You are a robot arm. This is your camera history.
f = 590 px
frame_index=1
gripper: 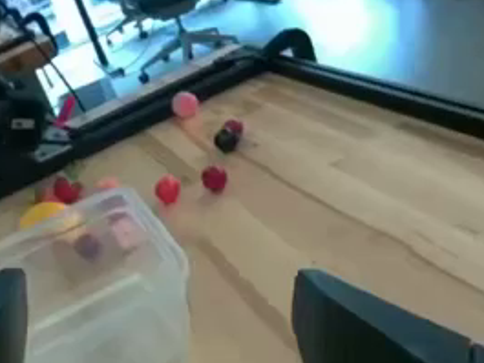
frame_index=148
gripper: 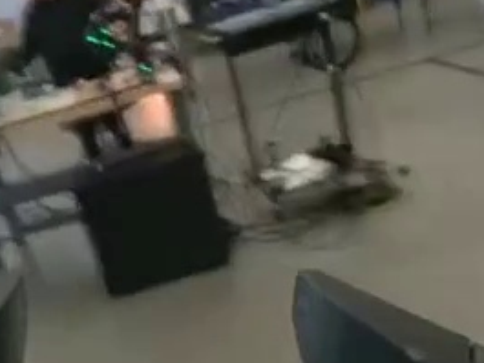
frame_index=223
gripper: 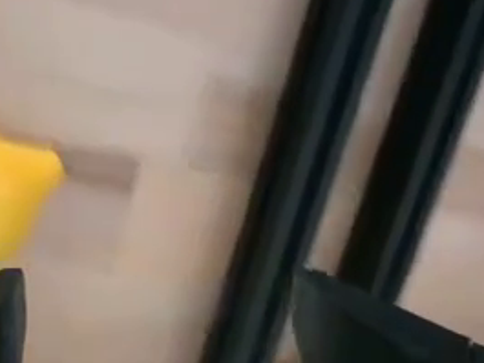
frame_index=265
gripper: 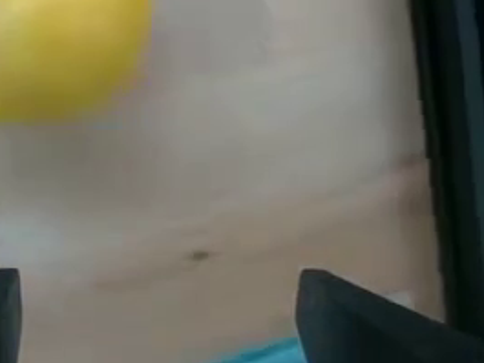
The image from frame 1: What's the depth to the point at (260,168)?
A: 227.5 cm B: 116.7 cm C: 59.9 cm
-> C: 59.9 cm
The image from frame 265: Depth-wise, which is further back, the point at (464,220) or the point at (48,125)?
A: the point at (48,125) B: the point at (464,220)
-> B: the point at (464,220)
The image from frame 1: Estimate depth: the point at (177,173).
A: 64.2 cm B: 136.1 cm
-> A: 64.2 cm
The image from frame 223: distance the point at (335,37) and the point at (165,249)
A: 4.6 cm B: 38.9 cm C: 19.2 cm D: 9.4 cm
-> D: 9.4 cm
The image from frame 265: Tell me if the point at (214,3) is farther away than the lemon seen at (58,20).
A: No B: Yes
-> B: Yes
